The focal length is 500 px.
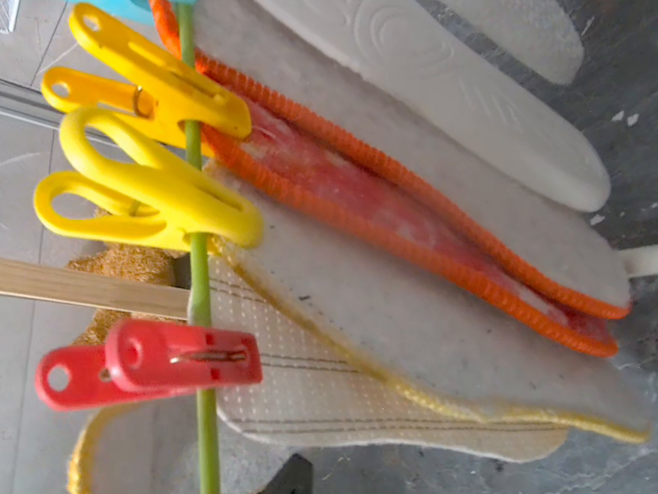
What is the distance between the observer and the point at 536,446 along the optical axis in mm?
224

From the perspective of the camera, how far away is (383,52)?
0.675ft

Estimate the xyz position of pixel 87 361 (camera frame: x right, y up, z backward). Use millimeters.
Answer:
(-52, -23, -98)

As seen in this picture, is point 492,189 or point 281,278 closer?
point 281,278

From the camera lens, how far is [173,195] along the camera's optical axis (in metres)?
0.12

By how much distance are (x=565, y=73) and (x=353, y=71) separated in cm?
15.8

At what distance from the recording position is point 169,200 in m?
0.12

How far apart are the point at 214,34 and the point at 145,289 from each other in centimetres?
33.1

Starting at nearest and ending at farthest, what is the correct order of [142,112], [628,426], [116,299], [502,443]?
[142,112]
[502,443]
[628,426]
[116,299]

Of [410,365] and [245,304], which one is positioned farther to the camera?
[410,365]

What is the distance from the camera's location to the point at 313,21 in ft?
0.61

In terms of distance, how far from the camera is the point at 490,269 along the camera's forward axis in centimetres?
20.9

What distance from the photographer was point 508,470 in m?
0.33

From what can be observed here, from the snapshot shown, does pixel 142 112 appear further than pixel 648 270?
No

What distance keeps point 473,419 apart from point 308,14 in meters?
0.14

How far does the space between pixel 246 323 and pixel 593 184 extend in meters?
0.20

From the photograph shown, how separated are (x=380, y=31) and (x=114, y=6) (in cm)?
10.4

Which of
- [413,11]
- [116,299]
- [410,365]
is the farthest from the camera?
[116,299]

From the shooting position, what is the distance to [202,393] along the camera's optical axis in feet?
0.38

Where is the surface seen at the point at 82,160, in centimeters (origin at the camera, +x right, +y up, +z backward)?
(-5.5, 1.8, -10.3)

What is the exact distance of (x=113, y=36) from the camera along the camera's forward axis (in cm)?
11.7

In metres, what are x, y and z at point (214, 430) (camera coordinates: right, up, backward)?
(-0.028, -0.041, -0.115)

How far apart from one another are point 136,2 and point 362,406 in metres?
0.13
